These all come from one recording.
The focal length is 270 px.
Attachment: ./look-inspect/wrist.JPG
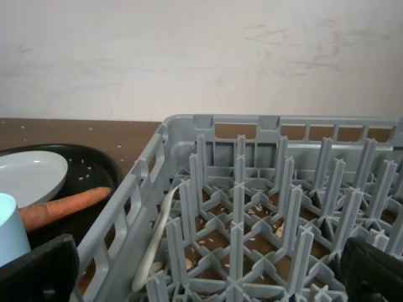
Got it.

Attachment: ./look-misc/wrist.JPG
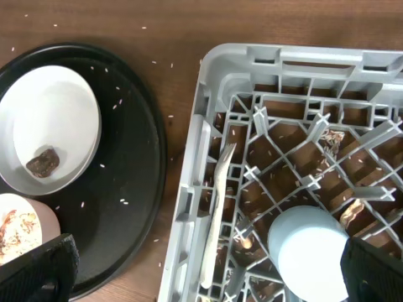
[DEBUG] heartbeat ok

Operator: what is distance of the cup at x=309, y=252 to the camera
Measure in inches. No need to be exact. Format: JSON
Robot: {"value_in": 8}
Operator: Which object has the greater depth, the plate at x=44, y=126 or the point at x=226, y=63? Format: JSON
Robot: {"value": "plate at x=44, y=126"}
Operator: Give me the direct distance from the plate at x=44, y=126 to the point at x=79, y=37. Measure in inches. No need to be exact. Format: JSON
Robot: {"value_in": 6}
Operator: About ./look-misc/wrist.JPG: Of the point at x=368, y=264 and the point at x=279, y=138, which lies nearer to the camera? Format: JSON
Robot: {"value": "point at x=368, y=264"}
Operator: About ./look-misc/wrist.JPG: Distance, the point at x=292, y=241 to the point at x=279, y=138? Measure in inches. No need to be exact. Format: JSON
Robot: {"value_in": 6}
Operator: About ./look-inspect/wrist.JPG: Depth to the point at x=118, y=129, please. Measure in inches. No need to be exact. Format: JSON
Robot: {"value_in": 25}
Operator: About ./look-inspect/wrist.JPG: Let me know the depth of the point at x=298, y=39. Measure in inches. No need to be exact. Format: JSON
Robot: {"value_in": 21}
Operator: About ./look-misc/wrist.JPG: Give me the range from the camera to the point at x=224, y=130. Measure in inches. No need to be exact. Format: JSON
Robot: {"value_in": 13}
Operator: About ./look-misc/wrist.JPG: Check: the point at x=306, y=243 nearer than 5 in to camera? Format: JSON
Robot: {"value": false}
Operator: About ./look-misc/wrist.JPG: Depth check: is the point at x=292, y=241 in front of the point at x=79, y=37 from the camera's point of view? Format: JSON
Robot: {"value": true}
